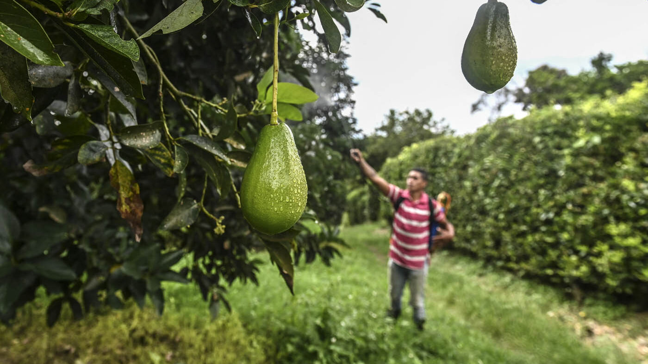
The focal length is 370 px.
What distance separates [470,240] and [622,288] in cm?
269

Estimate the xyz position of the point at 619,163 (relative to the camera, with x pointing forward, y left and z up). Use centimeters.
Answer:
(394, -318, 20)

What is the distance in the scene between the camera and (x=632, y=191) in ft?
12.1

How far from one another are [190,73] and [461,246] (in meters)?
6.34

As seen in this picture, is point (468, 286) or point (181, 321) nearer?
point (181, 321)

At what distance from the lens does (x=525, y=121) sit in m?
5.22

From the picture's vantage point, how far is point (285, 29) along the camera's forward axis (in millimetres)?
2102

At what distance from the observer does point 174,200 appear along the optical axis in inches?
56.6

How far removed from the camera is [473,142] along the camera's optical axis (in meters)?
6.39

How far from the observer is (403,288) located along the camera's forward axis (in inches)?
154

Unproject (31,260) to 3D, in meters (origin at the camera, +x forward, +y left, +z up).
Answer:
(1.23, 0.98, -0.26)

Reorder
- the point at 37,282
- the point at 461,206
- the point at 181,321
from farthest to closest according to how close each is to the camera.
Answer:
1. the point at 461,206
2. the point at 181,321
3. the point at 37,282

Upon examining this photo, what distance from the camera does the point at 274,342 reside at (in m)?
2.93

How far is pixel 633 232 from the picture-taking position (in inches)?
146

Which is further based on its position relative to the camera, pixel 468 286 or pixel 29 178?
pixel 468 286

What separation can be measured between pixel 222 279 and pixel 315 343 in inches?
70.2

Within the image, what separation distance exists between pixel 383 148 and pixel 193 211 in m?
16.7

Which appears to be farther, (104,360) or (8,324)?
(104,360)

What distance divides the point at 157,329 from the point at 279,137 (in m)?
3.06

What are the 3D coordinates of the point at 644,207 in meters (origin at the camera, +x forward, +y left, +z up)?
(3.61, -3.16, -0.25)

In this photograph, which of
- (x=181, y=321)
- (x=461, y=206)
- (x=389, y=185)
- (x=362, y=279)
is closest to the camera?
(x=181, y=321)

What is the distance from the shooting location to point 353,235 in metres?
9.98

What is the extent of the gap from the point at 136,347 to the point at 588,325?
4.36m
